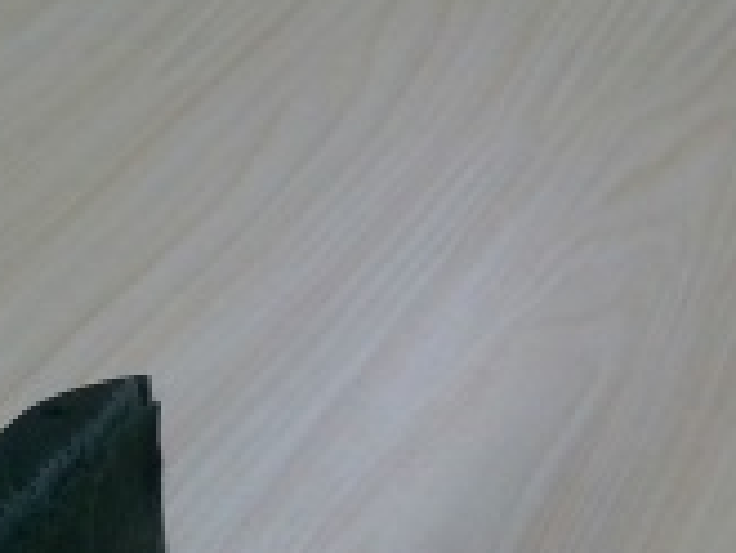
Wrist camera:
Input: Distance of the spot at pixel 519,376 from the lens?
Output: 28.2 cm
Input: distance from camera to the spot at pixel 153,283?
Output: 30.9 cm
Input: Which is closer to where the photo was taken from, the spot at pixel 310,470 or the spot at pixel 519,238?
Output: The spot at pixel 310,470
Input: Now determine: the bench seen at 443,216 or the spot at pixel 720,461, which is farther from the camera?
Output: The bench seen at 443,216
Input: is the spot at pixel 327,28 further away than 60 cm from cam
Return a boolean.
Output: False
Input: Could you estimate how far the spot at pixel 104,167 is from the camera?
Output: 34.1 cm
